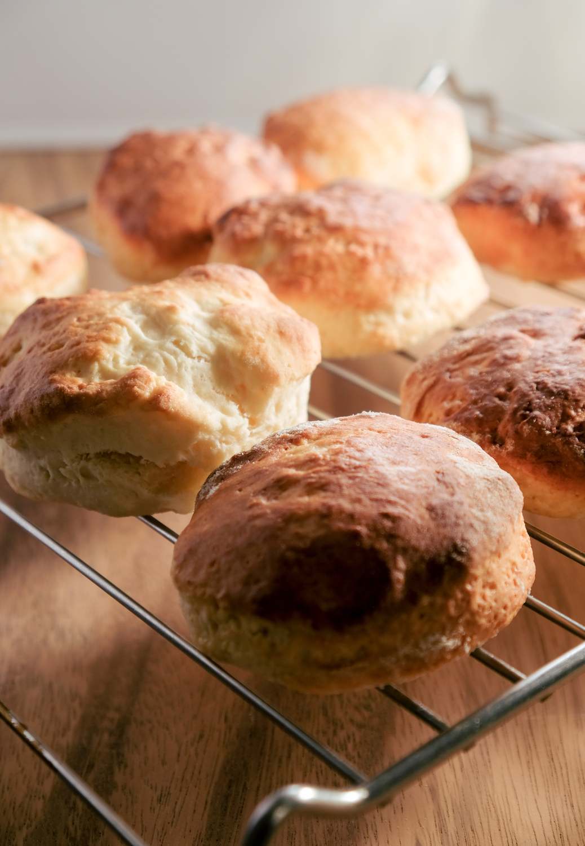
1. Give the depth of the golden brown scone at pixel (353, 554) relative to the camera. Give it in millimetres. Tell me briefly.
Roughly 280 millimetres.
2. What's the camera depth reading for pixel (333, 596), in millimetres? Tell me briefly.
Approximately 278 millimetres.
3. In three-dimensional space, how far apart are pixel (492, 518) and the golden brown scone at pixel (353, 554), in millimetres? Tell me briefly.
Just about 32 millimetres.
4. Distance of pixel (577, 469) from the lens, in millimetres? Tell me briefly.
Close to 328 millimetres.
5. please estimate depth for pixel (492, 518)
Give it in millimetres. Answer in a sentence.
It's about 293 millimetres away.
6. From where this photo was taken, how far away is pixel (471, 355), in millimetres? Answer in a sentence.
I'd say 365 millimetres.
